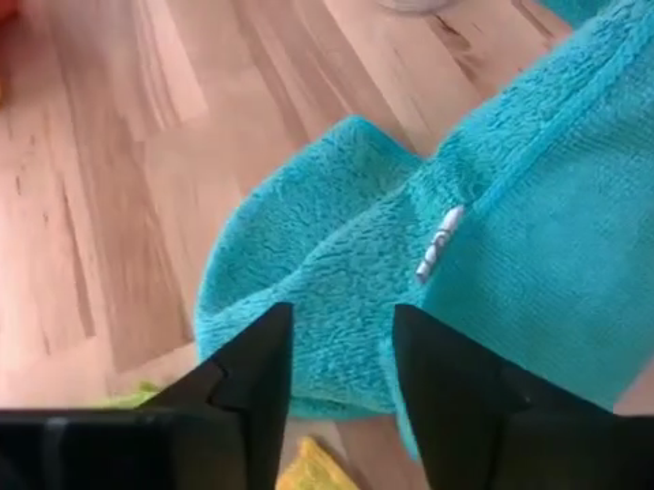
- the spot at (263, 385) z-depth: 0.07 m
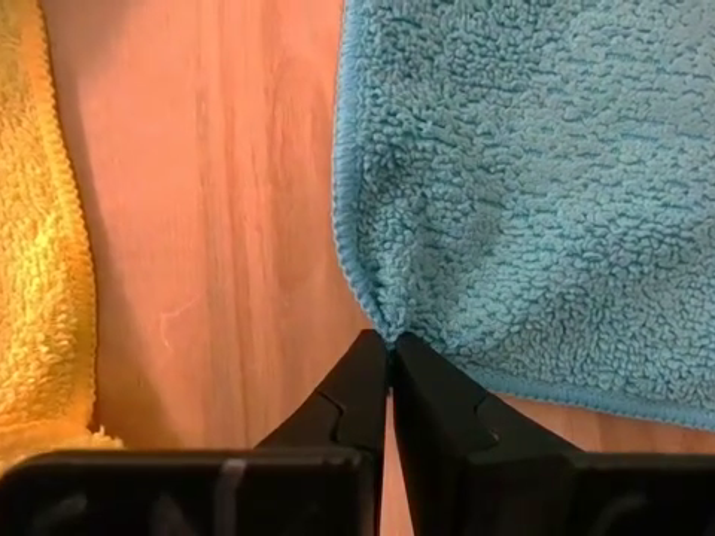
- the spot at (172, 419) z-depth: 0.11 m
